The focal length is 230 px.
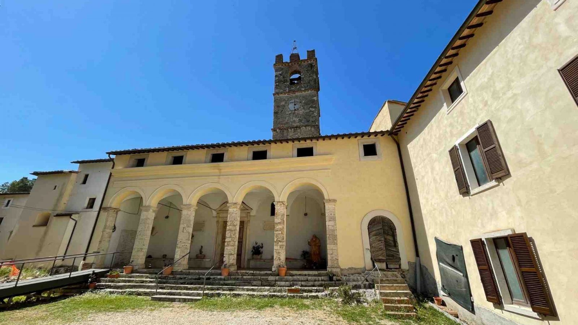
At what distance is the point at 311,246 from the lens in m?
13.1

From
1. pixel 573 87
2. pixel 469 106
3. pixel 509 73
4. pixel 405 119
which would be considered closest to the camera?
pixel 573 87

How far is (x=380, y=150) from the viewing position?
1170 centimetres

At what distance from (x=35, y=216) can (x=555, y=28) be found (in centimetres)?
2326

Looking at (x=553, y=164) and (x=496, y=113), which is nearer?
(x=553, y=164)

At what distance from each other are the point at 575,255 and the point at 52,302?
1499 cm

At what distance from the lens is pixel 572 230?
13.0 feet

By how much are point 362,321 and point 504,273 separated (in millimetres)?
3683

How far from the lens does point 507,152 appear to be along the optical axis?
204 inches

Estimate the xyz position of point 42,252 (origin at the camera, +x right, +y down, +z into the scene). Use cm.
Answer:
(-1400, 513, 1300)

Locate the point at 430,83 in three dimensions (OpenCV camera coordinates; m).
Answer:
(4.90, -2.74, 7.96)

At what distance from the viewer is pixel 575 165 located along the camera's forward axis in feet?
12.7

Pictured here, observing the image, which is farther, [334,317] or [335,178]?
[335,178]

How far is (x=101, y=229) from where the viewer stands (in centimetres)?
1277

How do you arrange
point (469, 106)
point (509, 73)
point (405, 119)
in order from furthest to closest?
point (405, 119), point (469, 106), point (509, 73)

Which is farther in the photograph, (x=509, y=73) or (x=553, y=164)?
(x=509, y=73)

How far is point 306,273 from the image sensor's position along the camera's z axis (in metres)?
10.1

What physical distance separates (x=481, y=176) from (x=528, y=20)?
3.64 m

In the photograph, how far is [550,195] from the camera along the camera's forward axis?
4309 millimetres

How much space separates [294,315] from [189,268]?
8523 mm

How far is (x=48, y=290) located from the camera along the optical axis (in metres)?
8.95

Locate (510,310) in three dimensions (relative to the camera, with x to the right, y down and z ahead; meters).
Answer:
(4.93, 3.30, 5.10)

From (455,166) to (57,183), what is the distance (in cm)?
2122
